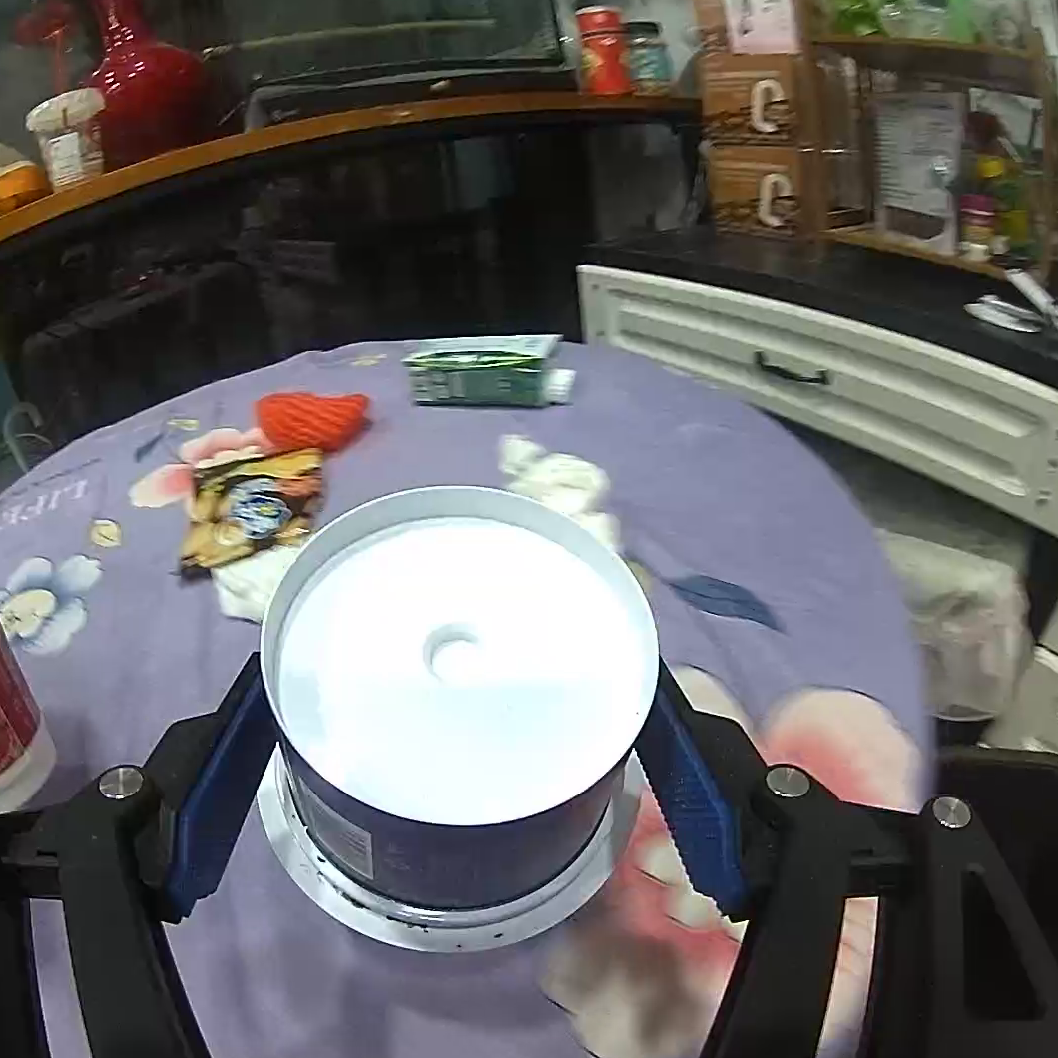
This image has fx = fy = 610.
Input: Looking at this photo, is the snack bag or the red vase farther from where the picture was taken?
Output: the red vase
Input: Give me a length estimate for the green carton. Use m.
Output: roughly 0.134 m
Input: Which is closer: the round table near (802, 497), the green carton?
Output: the round table
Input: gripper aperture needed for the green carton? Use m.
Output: roughly 0.056 m
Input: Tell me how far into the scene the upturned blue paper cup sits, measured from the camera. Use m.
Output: roughly 0.084 m
